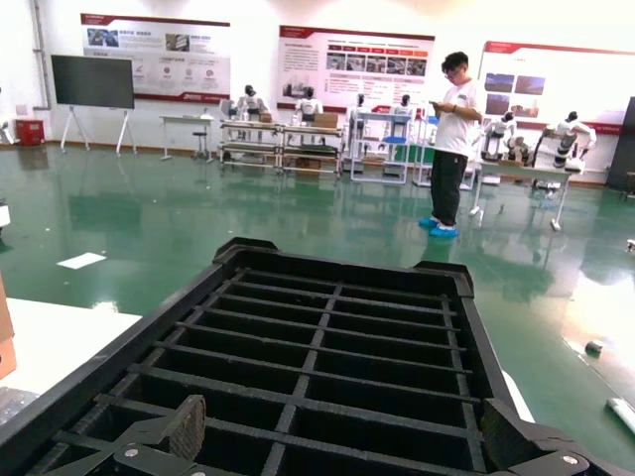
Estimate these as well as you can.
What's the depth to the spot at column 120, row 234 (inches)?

130.7 in

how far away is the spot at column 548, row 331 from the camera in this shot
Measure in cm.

223.4 cm

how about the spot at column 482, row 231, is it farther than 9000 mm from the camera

no

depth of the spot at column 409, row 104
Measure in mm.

6683 mm

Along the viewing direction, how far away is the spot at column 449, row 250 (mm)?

3600 mm

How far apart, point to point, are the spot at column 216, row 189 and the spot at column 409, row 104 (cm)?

363.2 cm

